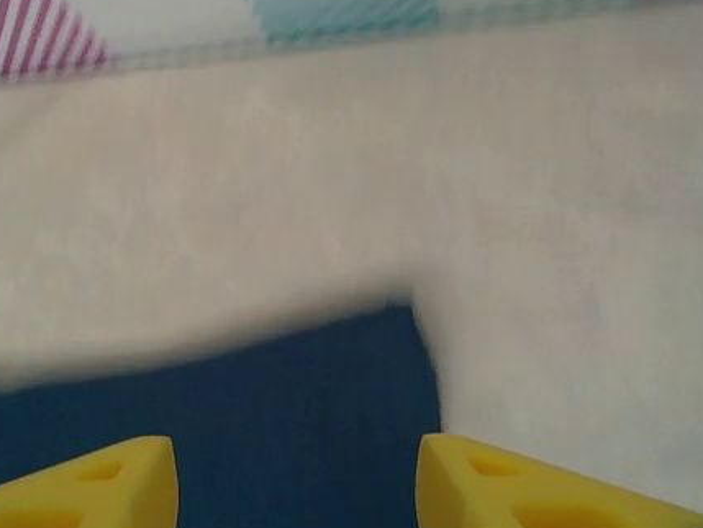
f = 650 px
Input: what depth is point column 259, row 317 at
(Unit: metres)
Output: I'd estimate 0.285 metres.
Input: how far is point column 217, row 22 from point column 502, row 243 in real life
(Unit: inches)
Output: Roughly 6.8 inches in a straight line.
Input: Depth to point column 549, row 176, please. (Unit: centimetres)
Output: Its depth is about 27.9 centimetres.
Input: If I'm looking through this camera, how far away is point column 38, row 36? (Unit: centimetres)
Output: Around 31.3 centimetres.
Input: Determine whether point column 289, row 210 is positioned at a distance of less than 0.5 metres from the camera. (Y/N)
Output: Y
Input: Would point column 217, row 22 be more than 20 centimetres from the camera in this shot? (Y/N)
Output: Y
